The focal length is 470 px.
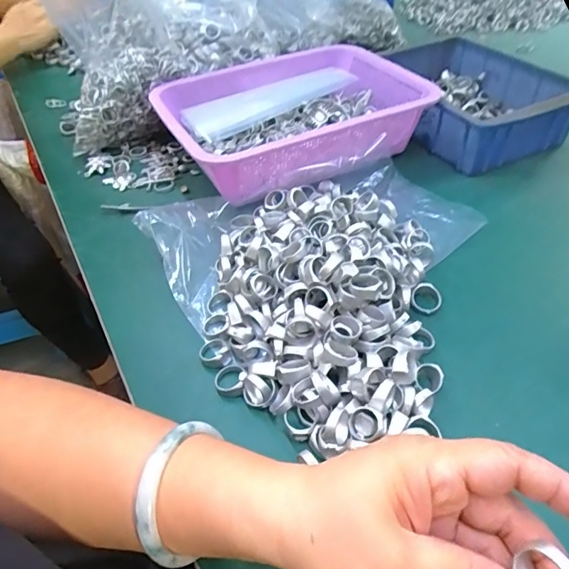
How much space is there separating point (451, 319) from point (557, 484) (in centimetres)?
22.5

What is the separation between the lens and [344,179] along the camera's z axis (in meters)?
0.557

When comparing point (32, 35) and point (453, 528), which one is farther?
point (32, 35)

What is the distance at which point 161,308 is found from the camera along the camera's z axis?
412 millimetres

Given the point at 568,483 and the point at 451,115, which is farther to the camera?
the point at 451,115

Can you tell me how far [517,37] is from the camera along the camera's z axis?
0.856 m

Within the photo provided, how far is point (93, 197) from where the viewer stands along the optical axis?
0.555 metres

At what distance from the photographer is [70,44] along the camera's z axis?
2.903 ft

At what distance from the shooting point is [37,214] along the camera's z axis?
1014mm

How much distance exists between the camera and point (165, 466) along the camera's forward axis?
0.739 ft

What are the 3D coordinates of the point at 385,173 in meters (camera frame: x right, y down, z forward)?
(0.115, -0.126, 0.529)

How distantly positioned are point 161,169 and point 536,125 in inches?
17.67

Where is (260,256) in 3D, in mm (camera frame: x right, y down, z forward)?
(-22, -25, 412)

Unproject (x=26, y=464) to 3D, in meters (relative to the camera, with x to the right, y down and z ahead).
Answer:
(-0.129, 0.090, 0.232)

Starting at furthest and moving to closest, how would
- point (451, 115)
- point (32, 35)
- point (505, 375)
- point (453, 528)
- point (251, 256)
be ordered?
1. point (32, 35)
2. point (451, 115)
3. point (251, 256)
4. point (505, 375)
5. point (453, 528)

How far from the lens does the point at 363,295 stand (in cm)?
35.1

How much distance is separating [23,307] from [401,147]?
2.659ft

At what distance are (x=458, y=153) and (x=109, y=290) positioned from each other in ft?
1.367

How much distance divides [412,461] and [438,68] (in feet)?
2.144

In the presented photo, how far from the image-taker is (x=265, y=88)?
0.628 meters

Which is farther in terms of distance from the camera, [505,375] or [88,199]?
[88,199]

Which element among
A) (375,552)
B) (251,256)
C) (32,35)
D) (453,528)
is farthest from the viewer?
(32,35)

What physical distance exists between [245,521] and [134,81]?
552 millimetres
